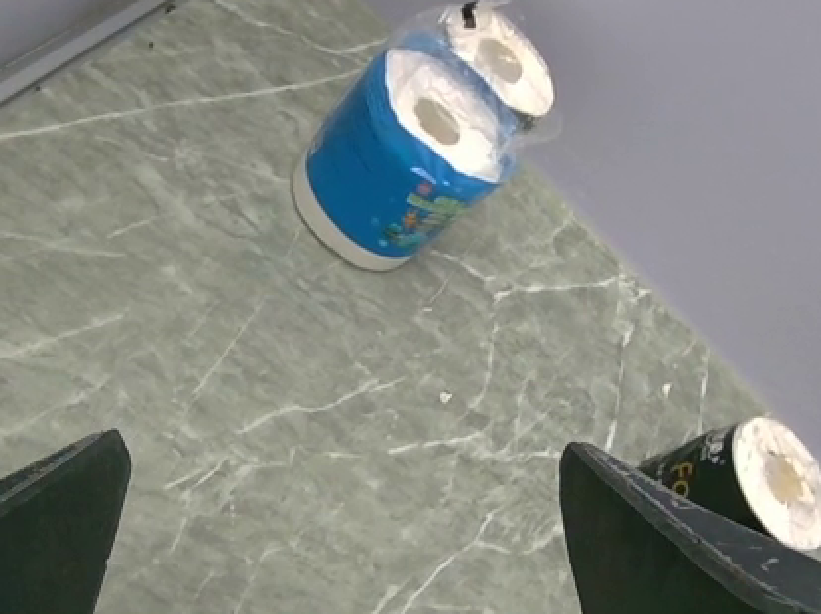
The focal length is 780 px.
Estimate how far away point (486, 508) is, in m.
0.526
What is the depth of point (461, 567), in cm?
49.7
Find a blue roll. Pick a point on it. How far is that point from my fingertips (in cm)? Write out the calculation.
Where the fingertips would meet: at (339, 455), depth ≈ 14.9 cm
Blue roll: at (405, 155), depth ≈ 46.1 cm
Forward = object depth − fingertip depth = 46.1 − 14.9 = 31.2 cm
Right of the fingertips ≈ 2.7 cm
Down from the fingertips ≈ -14.1 cm
Total distance = √(forward² + right² + down²) = √(31.2² + 2.7² + (-14.1)²) = 34.3 cm
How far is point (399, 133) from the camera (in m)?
0.458
